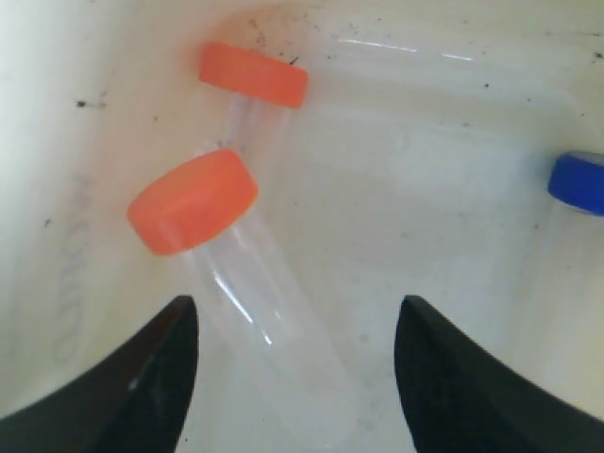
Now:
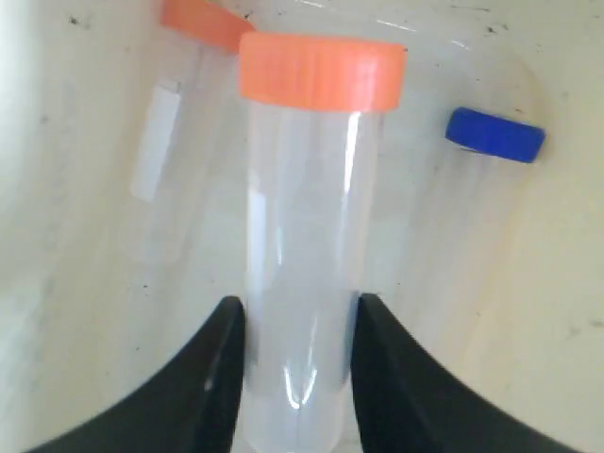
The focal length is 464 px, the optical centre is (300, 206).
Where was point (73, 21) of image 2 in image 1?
[80, 104]
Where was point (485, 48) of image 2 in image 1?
[593, 76]
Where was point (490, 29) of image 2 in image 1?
[598, 55]
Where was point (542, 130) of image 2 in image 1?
out of view
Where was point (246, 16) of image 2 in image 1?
[292, 62]
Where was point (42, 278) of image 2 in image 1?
hidden
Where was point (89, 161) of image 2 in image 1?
[119, 249]
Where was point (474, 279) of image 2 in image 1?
[592, 362]
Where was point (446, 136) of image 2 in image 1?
[549, 190]
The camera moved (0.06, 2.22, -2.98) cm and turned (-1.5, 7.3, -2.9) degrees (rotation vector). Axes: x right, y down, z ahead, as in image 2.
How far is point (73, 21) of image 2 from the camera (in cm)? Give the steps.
In image 1: (80, 104)
Lens distortion: small
Corrected for the turn = (80, 104) rotated by (1.5, -7.3, 2.9) degrees = (7, 70)
Parallax in x = 7 - 73 = -66 px
Pixels from centre = 7 - 300 = -293 px
Depth = (focal length × move right - pixels from centre × move ahead) / parallax = (464 × 0.06 - (-293) × (-2.98)) / (-66) = (27.84 - 873.14) / (-66) = -845.3 / (-66) = 12.8 cm
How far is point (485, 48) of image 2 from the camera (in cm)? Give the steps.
In image 1: (593, 76)
Lens distortion: small
Corrected for the turn = (593, 76) rotated by (1.5, -7.3, 2.9) degrees = (524, 85)
Parallax in x = 524 - 485 = 39 px
Pixels from centre = 524 - 300 = 224 px
Depth = (focal length × move right - pixels from centre × move ahead) / parallax = (464 × 0.06 - 224 × (-2.98)) / 39 = (27.84 - (-667.52)) / 39 = 695.36 / 39 = 17.8 cm
